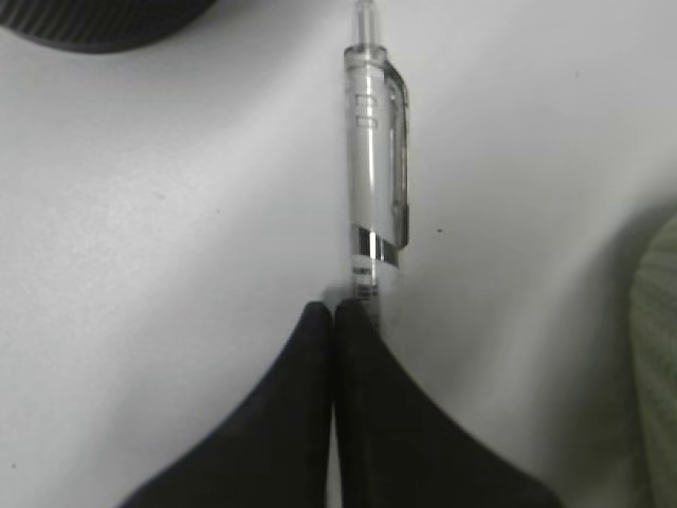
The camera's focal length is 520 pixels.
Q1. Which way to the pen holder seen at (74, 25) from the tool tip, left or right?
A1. Left.

